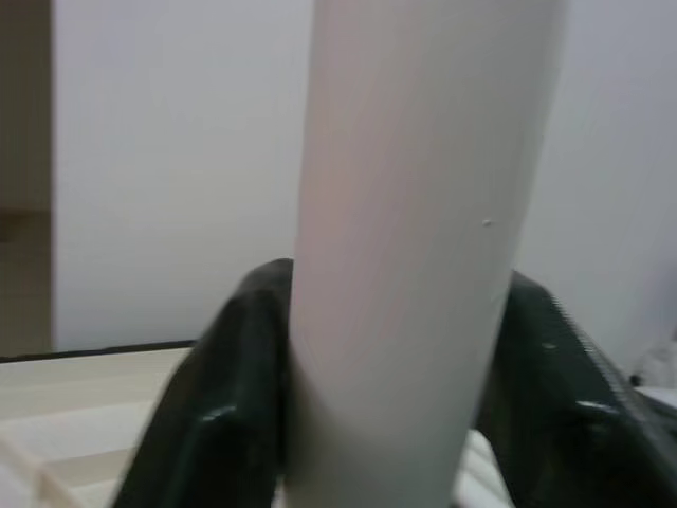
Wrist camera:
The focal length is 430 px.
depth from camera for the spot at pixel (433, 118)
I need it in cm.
5.5 centimeters
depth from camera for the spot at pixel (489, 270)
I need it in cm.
5.9 centimeters
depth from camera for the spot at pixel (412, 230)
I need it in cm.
5.6 centimeters
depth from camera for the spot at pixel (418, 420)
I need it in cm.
6.2 centimeters
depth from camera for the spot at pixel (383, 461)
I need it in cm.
6.3 centimeters
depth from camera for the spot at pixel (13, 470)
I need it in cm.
34.6 centimeters
